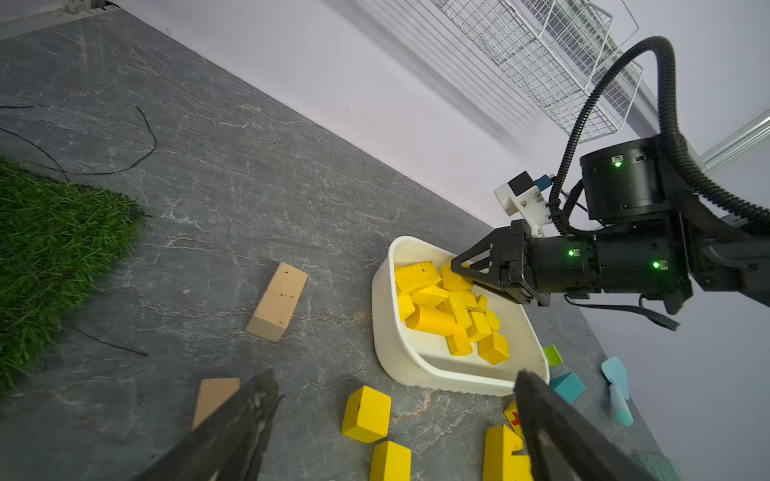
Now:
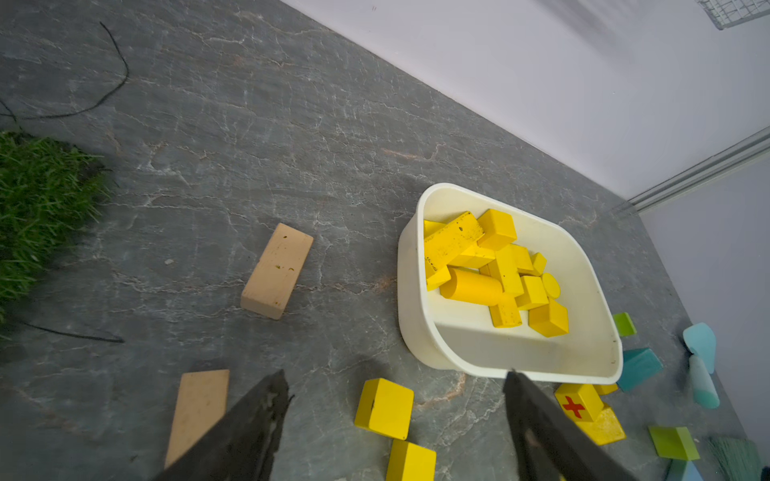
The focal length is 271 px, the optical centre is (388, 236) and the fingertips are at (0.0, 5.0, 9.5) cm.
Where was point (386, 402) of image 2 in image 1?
[370, 404]
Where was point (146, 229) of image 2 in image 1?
[167, 265]
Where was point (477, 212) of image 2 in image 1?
[435, 262]
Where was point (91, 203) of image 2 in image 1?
[129, 241]
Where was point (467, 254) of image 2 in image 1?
[426, 292]
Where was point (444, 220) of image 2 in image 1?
[409, 265]
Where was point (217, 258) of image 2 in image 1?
[226, 290]
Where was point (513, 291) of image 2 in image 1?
[463, 323]
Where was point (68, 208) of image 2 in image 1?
[117, 242]
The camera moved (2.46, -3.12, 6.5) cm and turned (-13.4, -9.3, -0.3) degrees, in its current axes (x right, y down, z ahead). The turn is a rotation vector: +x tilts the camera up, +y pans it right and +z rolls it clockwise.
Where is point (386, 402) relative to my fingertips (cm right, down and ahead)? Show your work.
Same point in image 1: (370, 404)
Lens distortion: small
Without the rotation = (370, 404) rotated by (13.4, 9.3, 0.3) degrees = (413, 326)
Parallax in y = 326 - 402 = -76 px
Pixels from centre = 326 - 236 = 90 px
Depth = (focal length * move down - pixels from centre * move ahead) / parallax = (271 * (-3.12) - 90 * 6.5) / (-76) = (-845.52 - 585) / (-76) = -1430.52 / (-76) = 18.8 cm
Right of the camera ≈ -0.2 cm
Down from the camera ≈ 10.8 cm
Offset = (right, down, depth) - fingertips = (-0.2, 10.8, 18.8) - (0.0, 5.0, 9.5) = (-0.2, 5.8, 9.3) cm
If I closed now, would that point be between the fingertips? no
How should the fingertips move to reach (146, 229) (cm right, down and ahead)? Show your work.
Same point in image 1: (167, 265)
Lens distortion: small
Without the rotation = (167, 265) rotated by (13.4, 9.3, 0.3) degrees = (232, 201)
Parallax in x = 232 - 146 = 86 px
Pixels from centre = 232 - 388 = -156 px
Depth = (focal length * move right - pixels from centre * move ahead) / parallax = (271 * 2.46 - (-156) * 6.5) / 86 = (666.66 - (-1014)) / 86 = 1680.66 / 86 = 19.5 cm
Right of the camera = (x - centre x) * depth / focal length = (146 - 388) * 19.5 / 271 = -17.4 cm
Down from the camera = (y - centre y) * depth / focal length = (229 - 236) * 19.5 / 271 = -0.5 cm
Offset = (right, down, depth) - fingertips = (-17.4, -0.5, 19.5) - (0.0, 5.0, 9.5) = (-17.4, -5.5, 10.0) cm
If I closed now, would that point be between the fingertips? no
